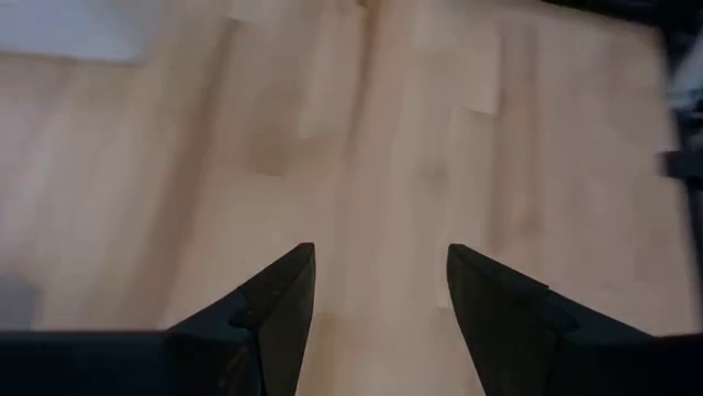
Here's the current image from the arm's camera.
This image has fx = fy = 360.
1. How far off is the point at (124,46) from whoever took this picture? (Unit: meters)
0.319 meters
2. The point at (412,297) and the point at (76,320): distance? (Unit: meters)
0.249 meters
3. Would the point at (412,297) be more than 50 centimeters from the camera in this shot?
No
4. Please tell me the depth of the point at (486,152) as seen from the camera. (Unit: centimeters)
33.4 centimeters
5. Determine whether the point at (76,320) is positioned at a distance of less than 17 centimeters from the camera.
No
